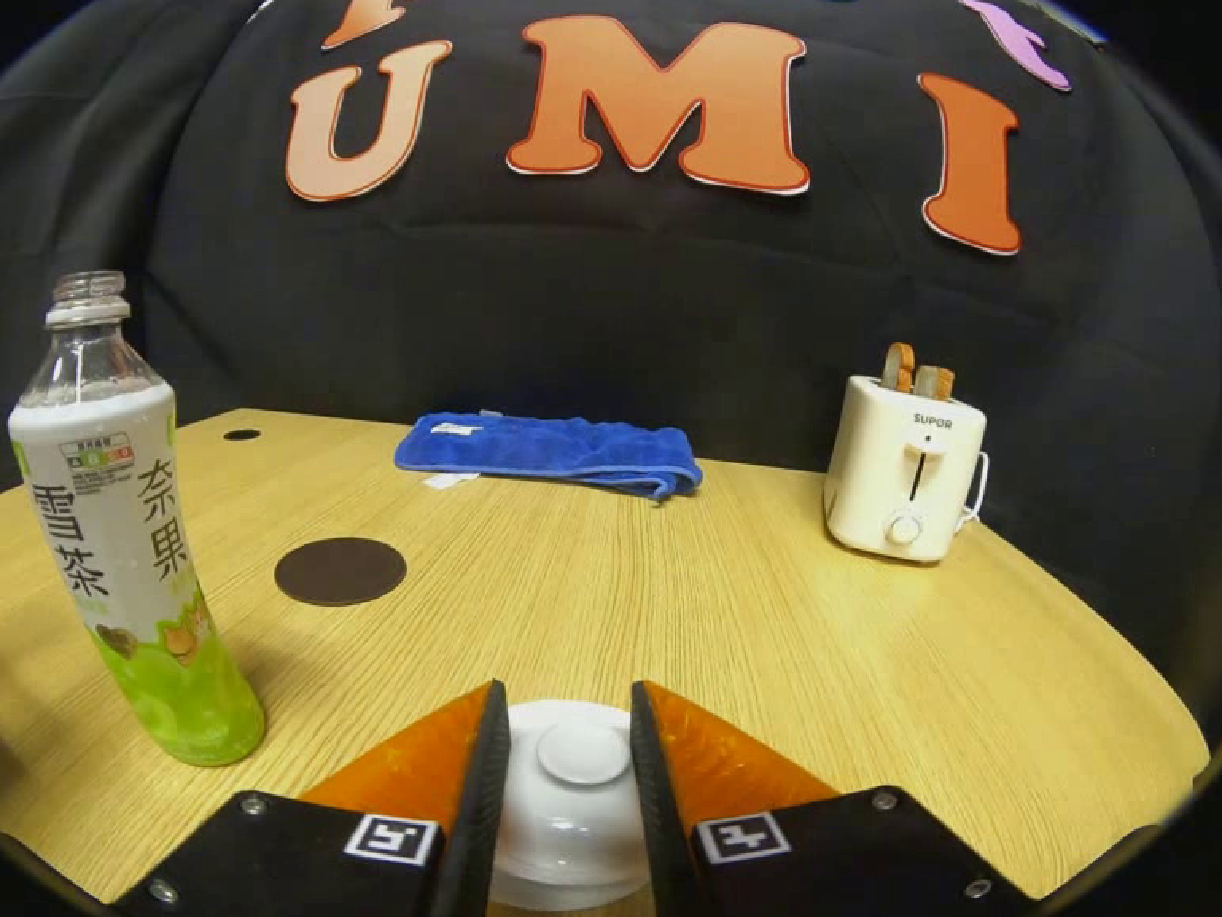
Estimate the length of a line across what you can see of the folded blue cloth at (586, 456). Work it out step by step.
Physical size ≈ 33.1 cm
Edge pixels: (404, 437), (700, 468)
Size in the image = √((700 - 404)² + (468 - 437)²) = 298 px
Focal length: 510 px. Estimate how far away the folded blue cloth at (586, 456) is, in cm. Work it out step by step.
Distance = focal length × physical size / size in the image = 510 × 33.1 / 298 = 56.6 cm
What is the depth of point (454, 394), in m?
0.66
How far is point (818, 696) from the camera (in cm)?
21.0
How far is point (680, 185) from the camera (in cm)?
49.7
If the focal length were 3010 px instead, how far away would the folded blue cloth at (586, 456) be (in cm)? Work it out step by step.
Distance = focal length × physical size / size in the image = 3010 × 33.1 / 298 = 334.3 cm
